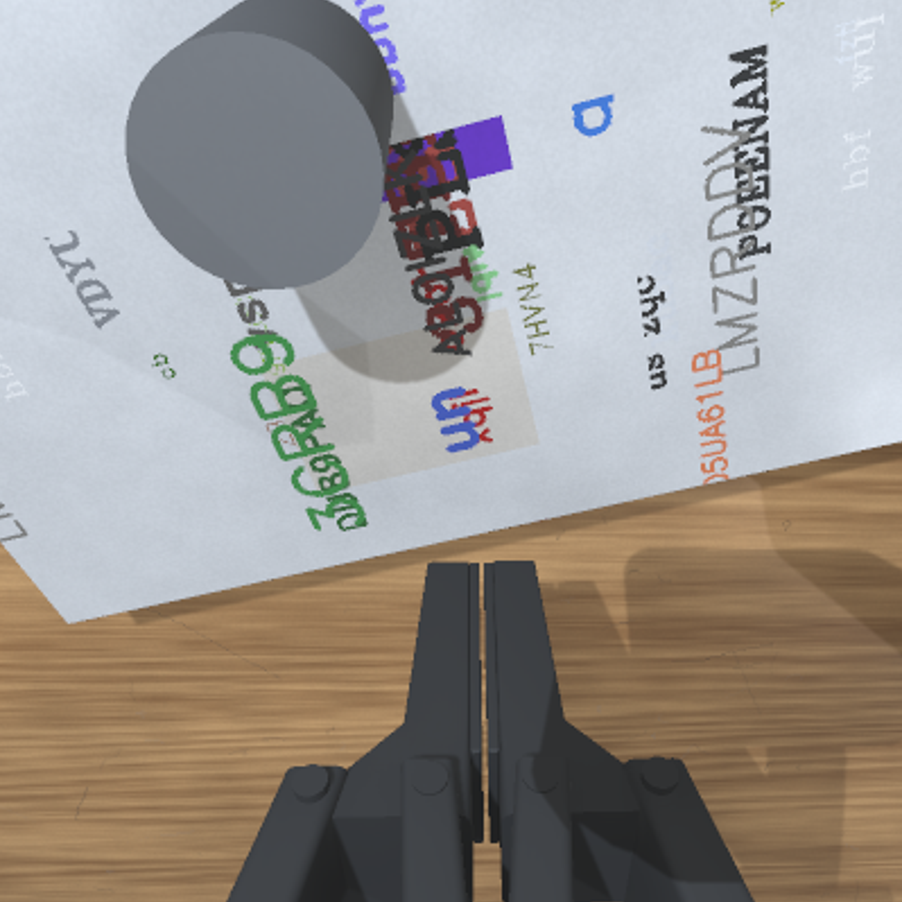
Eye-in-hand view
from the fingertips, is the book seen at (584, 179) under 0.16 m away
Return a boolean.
True
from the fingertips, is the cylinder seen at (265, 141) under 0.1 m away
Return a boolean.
True
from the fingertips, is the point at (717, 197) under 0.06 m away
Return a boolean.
False
